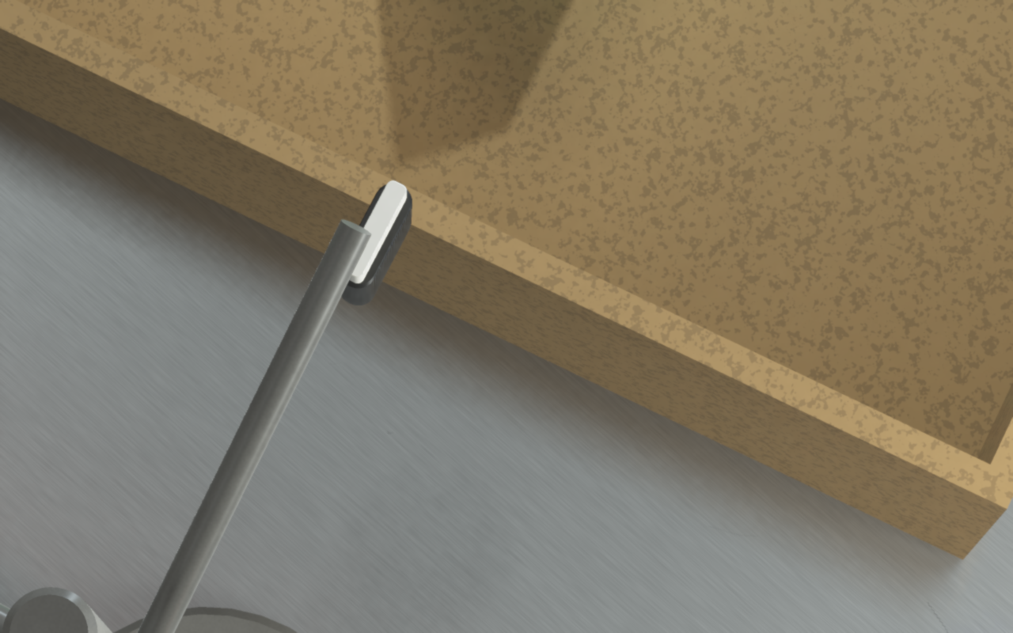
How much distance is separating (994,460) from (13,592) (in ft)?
1.165

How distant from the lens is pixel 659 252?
1.349 metres

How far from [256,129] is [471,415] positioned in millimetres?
158

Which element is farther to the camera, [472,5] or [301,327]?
[472,5]

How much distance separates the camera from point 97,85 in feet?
4.131

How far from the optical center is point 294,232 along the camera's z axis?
4.400 feet

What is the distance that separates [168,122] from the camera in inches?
49.65

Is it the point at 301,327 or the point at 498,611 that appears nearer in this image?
the point at 301,327

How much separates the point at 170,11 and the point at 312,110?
0.210 feet

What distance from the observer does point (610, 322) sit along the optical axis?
4.033ft

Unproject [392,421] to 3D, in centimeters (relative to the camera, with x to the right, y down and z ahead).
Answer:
(-4.1, 3.8, 134.0)

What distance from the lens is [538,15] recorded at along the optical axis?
1.367m

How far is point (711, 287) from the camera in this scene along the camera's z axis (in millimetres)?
1347

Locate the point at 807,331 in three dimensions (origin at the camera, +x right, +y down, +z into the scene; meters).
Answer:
(0.108, 0.006, 1.344)

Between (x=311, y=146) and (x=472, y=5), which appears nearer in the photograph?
(x=311, y=146)

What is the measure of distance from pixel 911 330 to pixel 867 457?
0.115 meters

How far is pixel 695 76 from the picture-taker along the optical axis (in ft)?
4.470
